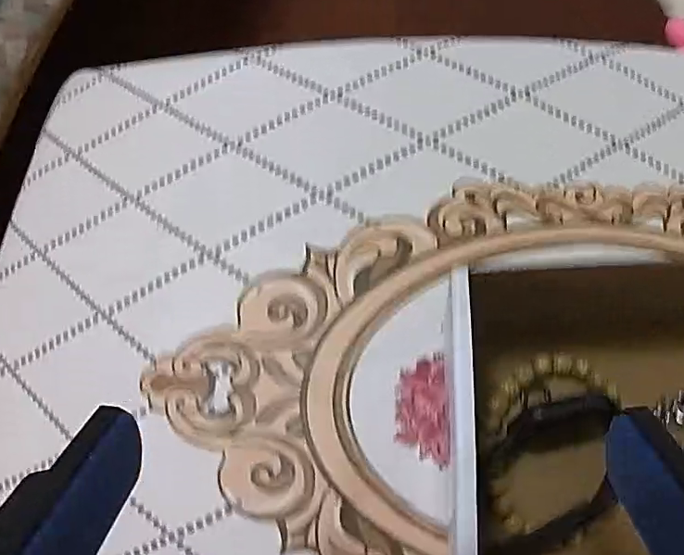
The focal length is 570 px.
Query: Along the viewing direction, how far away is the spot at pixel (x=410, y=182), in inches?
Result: Approx. 11.1 in.
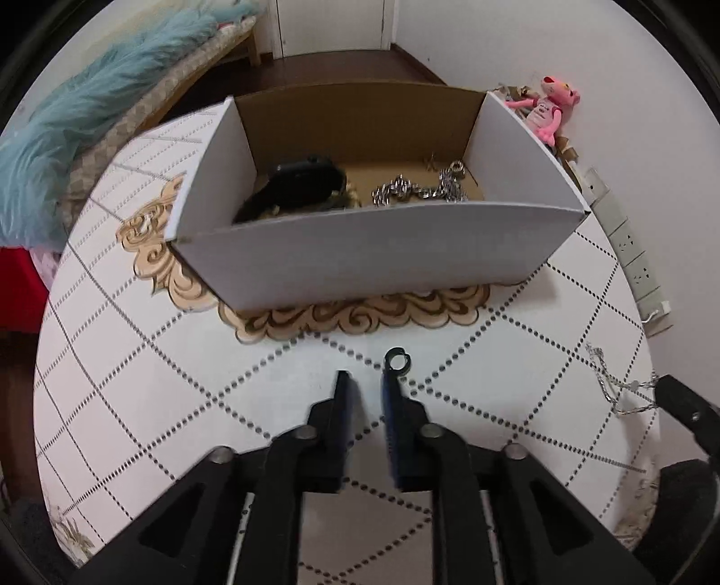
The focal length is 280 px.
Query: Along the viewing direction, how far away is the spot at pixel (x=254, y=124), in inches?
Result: Approx. 5.7 in.
